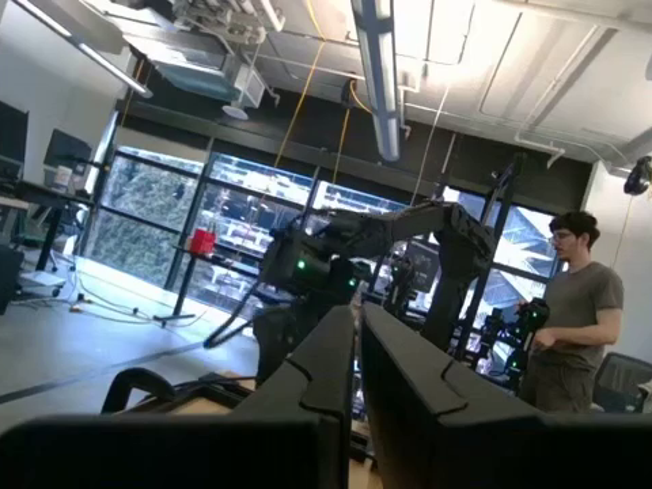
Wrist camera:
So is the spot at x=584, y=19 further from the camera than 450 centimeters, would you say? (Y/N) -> N.
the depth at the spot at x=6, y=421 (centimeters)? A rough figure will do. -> The spot at x=6, y=421 sits about 197 centimeters away.
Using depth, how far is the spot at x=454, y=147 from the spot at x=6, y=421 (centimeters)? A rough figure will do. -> ~424 centimeters
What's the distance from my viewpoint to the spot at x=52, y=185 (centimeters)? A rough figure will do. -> Maybe 416 centimeters.
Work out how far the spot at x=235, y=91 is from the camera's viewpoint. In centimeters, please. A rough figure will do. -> It's about 461 centimeters away.
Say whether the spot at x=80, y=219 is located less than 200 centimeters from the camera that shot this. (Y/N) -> N.
